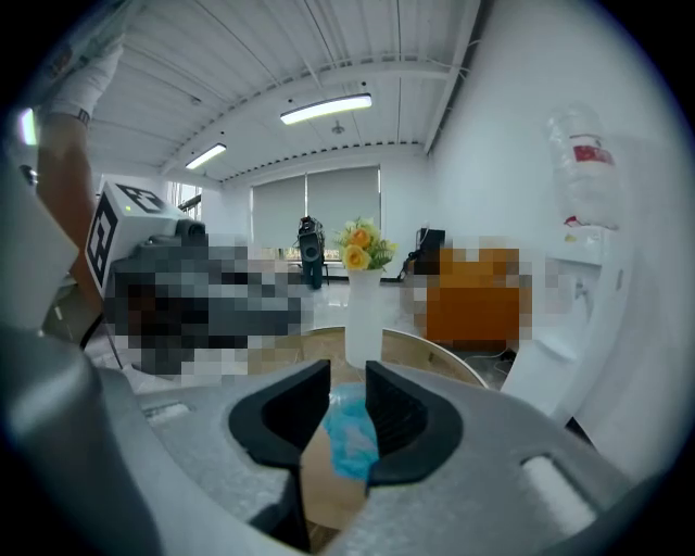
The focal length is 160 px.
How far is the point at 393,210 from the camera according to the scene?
3.28 metres

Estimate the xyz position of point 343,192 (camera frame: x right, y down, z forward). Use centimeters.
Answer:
(-10.6, -199.3, 355.7)

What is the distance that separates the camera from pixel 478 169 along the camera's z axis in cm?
126.8

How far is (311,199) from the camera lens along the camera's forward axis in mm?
3752

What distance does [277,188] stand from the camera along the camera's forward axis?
380.1 centimetres

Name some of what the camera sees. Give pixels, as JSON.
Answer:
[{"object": "blue trash", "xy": [351, 434]}]

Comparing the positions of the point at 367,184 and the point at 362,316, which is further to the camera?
the point at 367,184

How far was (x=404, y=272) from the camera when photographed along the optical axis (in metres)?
2.14

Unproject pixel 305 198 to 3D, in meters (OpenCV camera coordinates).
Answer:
(-1.046, -1.978, 3.737)

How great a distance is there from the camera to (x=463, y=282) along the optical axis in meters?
0.87

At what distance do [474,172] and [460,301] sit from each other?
157.8 cm

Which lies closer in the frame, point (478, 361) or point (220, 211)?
point (478, 361)

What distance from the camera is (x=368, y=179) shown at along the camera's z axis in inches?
132.77

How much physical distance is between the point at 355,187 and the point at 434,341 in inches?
140.15

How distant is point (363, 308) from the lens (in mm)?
356

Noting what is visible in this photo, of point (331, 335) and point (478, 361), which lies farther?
point (478, 361)

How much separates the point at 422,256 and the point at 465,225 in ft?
2.25

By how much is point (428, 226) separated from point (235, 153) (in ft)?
14.21
